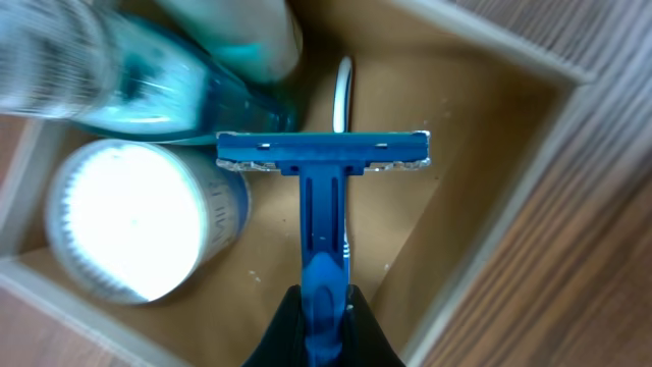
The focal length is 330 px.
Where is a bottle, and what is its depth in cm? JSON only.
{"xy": [103, 71], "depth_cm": 8.4}
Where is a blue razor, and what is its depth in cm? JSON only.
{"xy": [324, 157], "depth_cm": 7.6}
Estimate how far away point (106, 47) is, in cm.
8.3
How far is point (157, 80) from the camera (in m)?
0.094
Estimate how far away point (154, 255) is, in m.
0.161
